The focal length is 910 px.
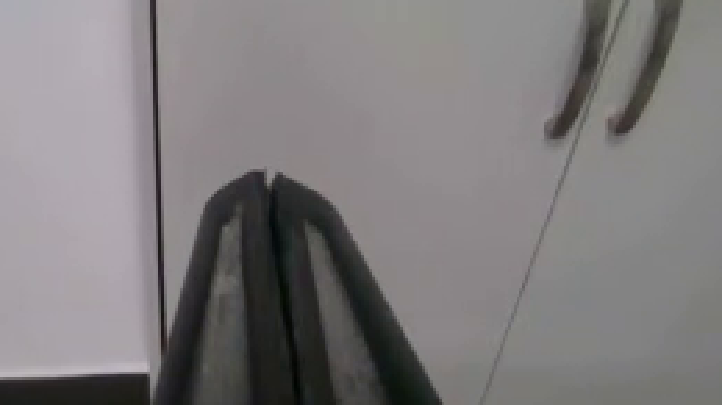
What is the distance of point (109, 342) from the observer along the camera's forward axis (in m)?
1.000

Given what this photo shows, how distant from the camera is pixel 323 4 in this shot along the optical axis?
45.9cm

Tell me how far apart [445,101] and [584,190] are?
12.4 centimetres

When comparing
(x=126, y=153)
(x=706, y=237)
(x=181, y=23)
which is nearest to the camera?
(x=181, y=23)

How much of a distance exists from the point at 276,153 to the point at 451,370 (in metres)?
0.261

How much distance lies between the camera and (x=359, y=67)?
489 mm

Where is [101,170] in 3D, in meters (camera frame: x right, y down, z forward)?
(-0.246, -0.031, 0.841)

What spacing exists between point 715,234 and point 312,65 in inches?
12.37

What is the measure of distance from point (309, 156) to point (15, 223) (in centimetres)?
45.9

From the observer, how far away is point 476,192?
1.884 feet

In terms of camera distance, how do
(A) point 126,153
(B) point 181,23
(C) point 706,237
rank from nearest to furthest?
(B) point 181,23 → (C) point 706,237 → (A) point 126,153

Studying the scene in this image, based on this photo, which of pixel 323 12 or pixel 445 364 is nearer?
pixel 323 12

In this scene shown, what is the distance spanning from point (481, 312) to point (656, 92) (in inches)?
7.46

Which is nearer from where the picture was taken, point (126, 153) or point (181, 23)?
point (181, 23)

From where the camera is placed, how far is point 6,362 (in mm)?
983

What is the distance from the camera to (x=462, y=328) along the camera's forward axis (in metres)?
0.664

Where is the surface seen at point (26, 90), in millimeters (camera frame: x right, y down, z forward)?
(-292, -99, 766)

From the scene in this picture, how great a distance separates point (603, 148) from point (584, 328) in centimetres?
16.8

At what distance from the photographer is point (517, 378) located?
0.717 m

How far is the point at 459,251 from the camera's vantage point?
0.607m

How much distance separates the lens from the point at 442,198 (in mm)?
571

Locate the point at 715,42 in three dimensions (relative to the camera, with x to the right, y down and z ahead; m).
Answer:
(0.185, -0.085, 0.537)
